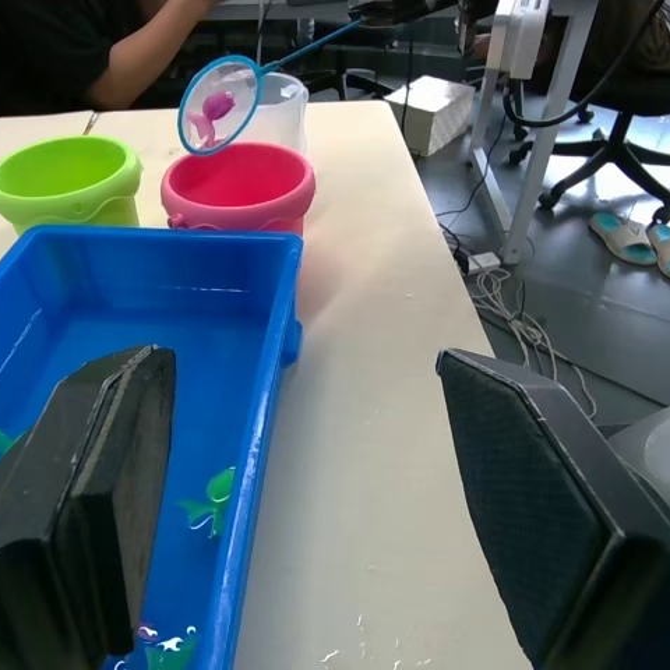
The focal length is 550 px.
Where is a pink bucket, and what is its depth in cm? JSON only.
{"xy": [246, 187], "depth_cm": 44.7}
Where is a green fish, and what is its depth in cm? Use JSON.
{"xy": [218, 489], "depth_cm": 29.1}
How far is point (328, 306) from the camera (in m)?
0.430
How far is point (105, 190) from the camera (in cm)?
38.9
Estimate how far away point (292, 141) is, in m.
0.500
